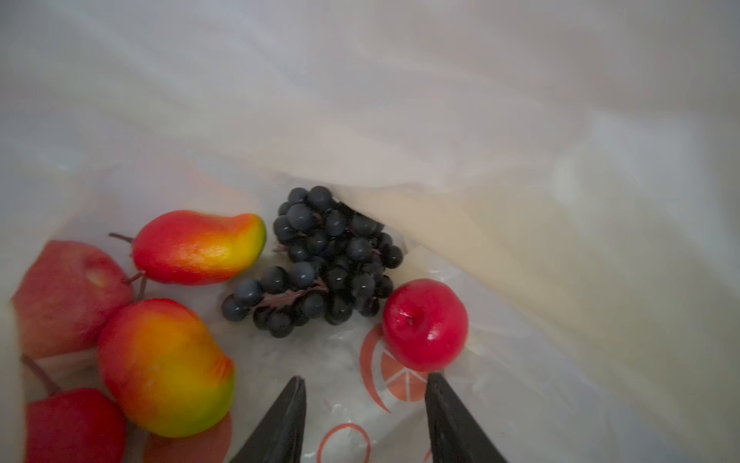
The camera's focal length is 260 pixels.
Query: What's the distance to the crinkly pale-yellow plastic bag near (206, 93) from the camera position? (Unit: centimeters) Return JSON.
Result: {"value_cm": 31}
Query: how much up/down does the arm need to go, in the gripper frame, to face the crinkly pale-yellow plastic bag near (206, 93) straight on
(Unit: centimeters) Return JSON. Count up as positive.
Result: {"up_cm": 10}
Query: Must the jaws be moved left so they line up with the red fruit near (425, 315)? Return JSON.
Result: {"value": false}
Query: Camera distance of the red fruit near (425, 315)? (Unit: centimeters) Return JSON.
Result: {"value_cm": 17}
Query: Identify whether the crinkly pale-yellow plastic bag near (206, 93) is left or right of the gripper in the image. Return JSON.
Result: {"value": "left"}
